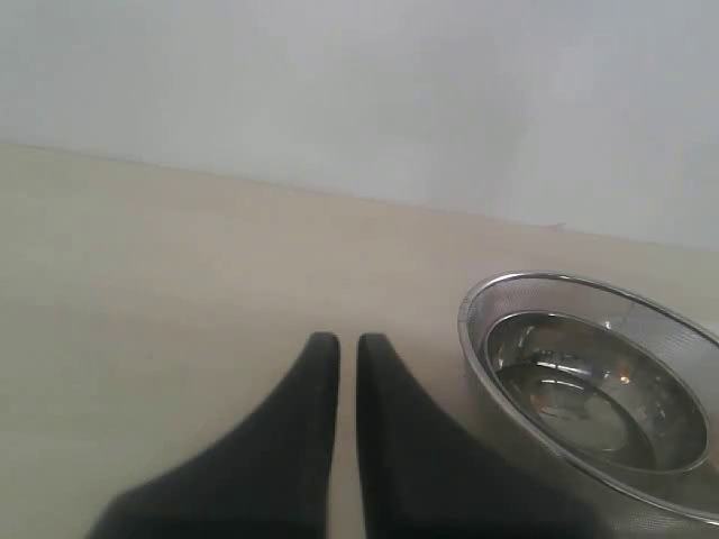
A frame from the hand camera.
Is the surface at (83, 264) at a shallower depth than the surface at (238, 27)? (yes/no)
yes
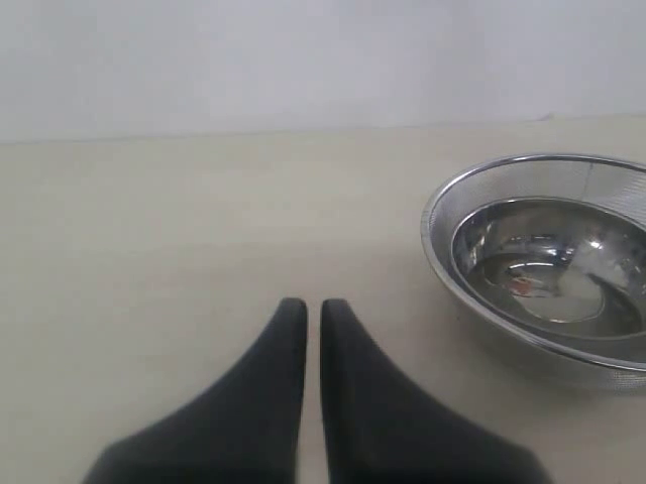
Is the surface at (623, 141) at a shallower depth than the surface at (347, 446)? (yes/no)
no
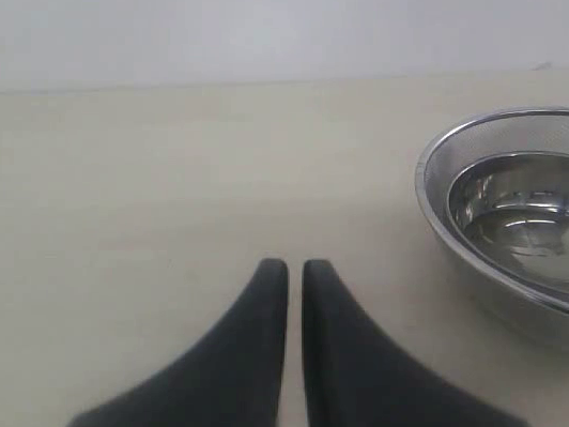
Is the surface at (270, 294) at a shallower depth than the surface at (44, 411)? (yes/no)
yes
